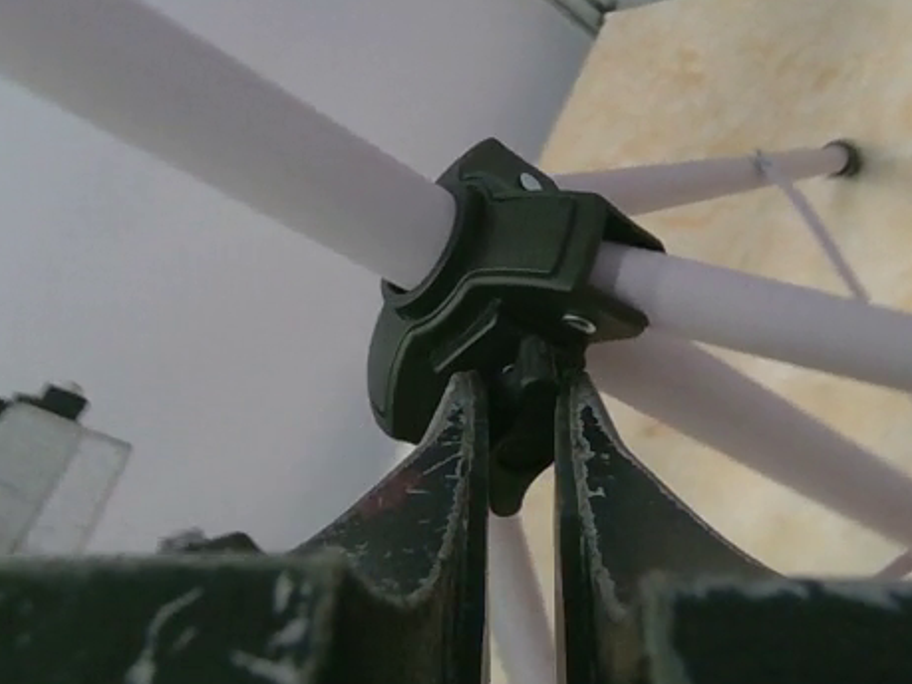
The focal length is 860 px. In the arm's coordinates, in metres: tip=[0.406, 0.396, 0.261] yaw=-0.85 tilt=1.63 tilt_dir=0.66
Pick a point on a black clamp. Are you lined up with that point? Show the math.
Black clamp: pixel (503, 317)
Spot straight below the gripper: (532, 392)
Offset right in the picture ≈ 0.009 m, after correcting for the viewing angle (in raw pixels, the point is left of the landing spot)
Offset up in the picture ≈ 0.001 m
Picture right, in the arm's axes = (cos(yaw), sin(yaw)) = (cos(-0.85), sin(-0.85)) = (0.660, -0.751)
Picture up, in the arm's axes = (-sin(yaw), cos(yaw)) = (0.751, 0.660)
Move = offset right · picture right + offset up · picture up = 0.009 · (0.660, -0.751) + 0.001 · (0.751, 0.660) = (0.007, -0.006) m
Target = tip + move = (0.406, 0.396) + (0.007, -0.006) = (0.413, 0.390) m
Length of the move = √(0.007² + (-0.006)²) = 0.009 m
Lined up (within 0.02 m)? 0.009 < 0.02, so yes
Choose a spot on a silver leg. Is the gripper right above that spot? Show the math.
Silver leg: pixel (656, 372)
Spot straight below the gripper: (532, 392)
Offset right in the picture ≈ 0.011 m
Offset up in the picture ≈ 0.011 m
Picture right, in the arm's axes = (cos(yaw), sin(yaw)) = (cos(-0.85), sin(-0.85)) = (0.660, -0.751)
Picture up, in the arm's axes = (-sin(yaw), cos(yaw)) = (0.751, 0.660)
Move = offset right · picture right + offset up · picture up = 0.011 · (0.660, -0.751) + 0.011 · (0.751, 0.660) = (0.016, -0.001) m
Target = tip + move = (0.406, 0.396) + (0.016, -0.001) = (0.422, 0.395) m
Length of the move = √(0.016² + (-0.001)²) = 0.016 m
Lined up (within 0.02 m)? 0.016 < 0.02, so yes
